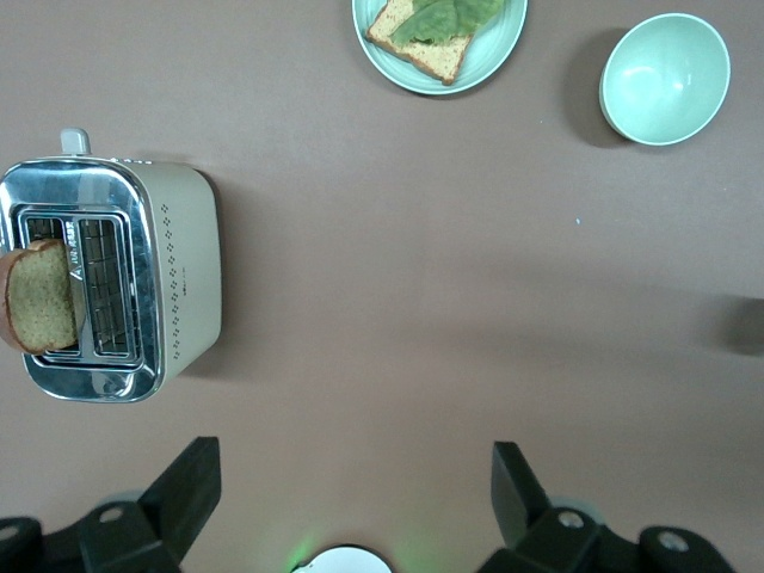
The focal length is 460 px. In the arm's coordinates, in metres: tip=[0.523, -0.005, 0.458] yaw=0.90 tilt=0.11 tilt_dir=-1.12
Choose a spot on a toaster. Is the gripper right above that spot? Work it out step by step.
Toaster: at (136, 221)
Spot straight below the gripper: (394, 274)
Gap right in the picture ≈ -0.239 m
Gap up in the picture ≈ 0.081 m
Picture right, in the arm's axes = (cos(yaw), sin(yaw)) = (cos(0.90), sin(0.90)) = (0.622, 0.783)
Picture up, in the arm's axes = (-sin(yaw), cos(yaw)) = (-0.783, 0.622)
Move = gap right * picture right + gap up * picture up = -0.239 * (0.622, 0.783) + 0.081 * (-0.783, 0.622) = (-0.212, -0.137) m
New position = tip + move = (0.523, -0.005) + (-0.212, -0.137) = (0.311, -0.142) m
Length of the move = sqrt((-0.212)^2 + (-0.137)^2) = 0.252 m
Lined up (within 0.02 m)? 0.252 >= 0.02, so no
